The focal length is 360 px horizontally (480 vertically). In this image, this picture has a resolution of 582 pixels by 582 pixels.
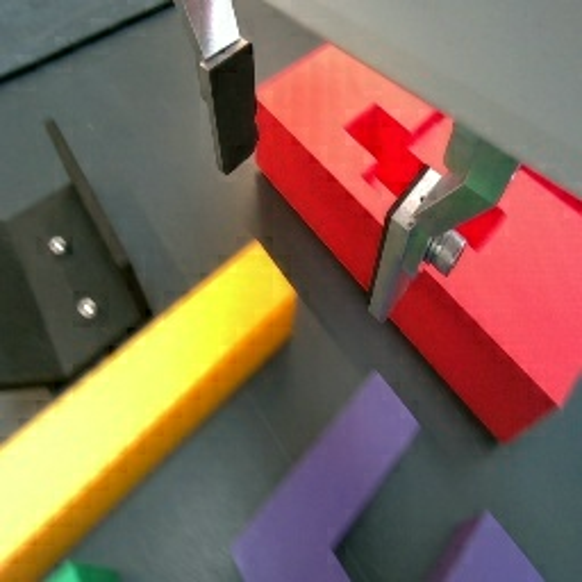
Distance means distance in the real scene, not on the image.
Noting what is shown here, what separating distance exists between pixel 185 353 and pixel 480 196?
0.491ft

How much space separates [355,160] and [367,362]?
9.8cm

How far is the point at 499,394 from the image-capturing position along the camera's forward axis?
0.613 feet

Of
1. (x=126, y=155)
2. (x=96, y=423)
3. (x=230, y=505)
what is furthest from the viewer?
(x=126, y=155)

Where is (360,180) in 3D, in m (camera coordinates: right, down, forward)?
(0.047, -0.051, 0.219)

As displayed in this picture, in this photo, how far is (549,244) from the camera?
201mm

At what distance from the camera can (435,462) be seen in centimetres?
20.2

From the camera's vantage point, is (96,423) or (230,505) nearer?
(96,423)

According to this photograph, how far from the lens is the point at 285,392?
21.8 cm

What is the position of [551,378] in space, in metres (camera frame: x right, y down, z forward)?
(0.126, 0.031, 0.166)

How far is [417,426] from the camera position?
18.1 centimetres

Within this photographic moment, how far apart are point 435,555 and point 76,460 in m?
0.18

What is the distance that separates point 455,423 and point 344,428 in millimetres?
80

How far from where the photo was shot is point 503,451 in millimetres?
205

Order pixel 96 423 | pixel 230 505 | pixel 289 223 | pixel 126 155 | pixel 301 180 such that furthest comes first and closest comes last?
pixel 126 155, pixel 289 223, pixel 301 180, pixel 230 505, pixel 96 423

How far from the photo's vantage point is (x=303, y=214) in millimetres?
268

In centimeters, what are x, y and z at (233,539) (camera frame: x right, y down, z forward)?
(-2.7, 9.8, 18.4)

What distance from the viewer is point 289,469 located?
0.20 m

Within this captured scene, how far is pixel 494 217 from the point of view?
21.9 cm

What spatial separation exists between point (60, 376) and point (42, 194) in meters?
0.14

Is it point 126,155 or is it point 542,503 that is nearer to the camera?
point 542,503

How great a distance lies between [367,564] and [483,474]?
7.8 cm

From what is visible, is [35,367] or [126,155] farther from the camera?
[126,155]
